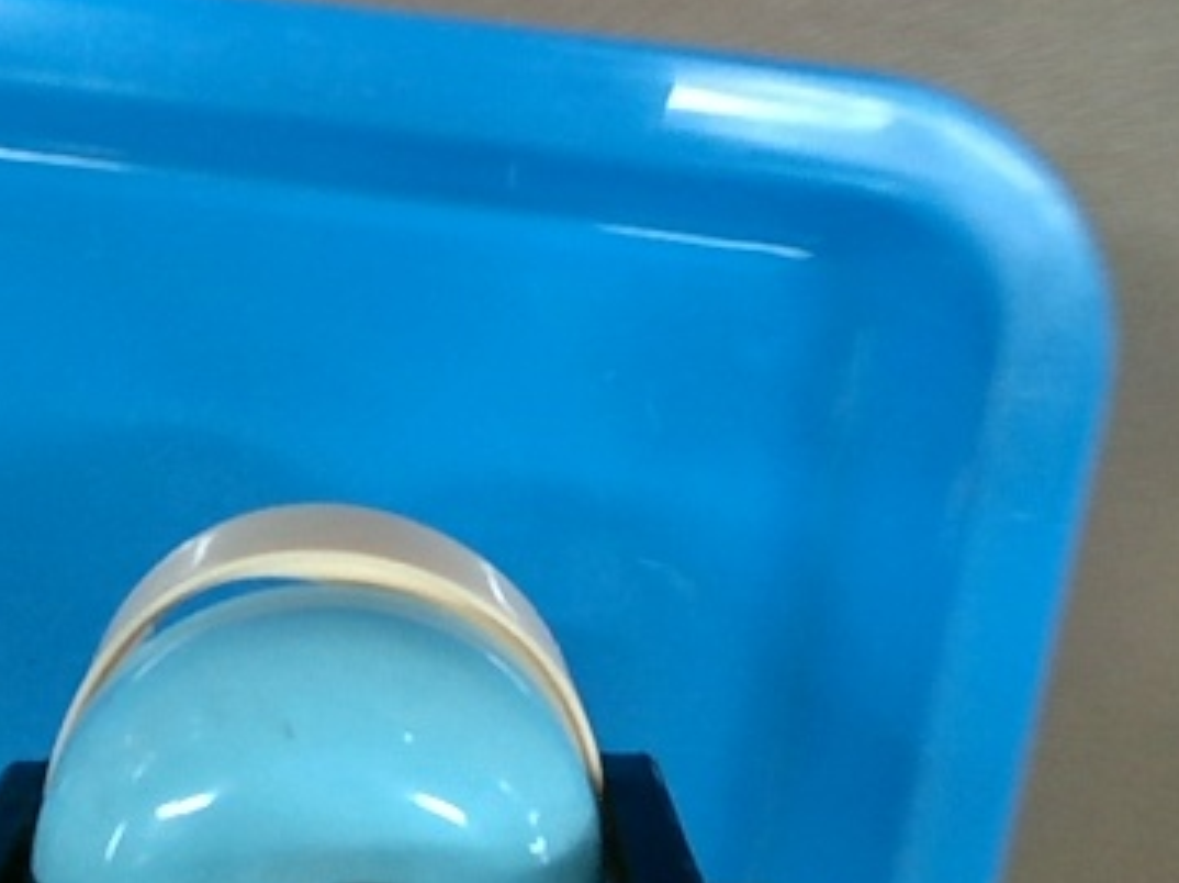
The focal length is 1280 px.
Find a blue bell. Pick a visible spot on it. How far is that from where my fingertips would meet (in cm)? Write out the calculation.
Where the fingertips would meet: pixel (328, 808), depth ≈ 16.4 cm
Blue bell: pixel (317, 822), depth ≈ 11.2 cm
Forward = object depth - fingertip depth = 11.2 - 16.4 = -5.2 cm
Right of the fingertips ≈ 0.2 cm
Down from the fingertips ≈ -1.8 cm
Distance = √(forward² + right² + down²) = √((-5.2)² + 0.2² + (-1.8)²) = 5.5 cm
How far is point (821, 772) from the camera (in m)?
0.188
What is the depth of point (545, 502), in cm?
19.2
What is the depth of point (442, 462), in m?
0.192
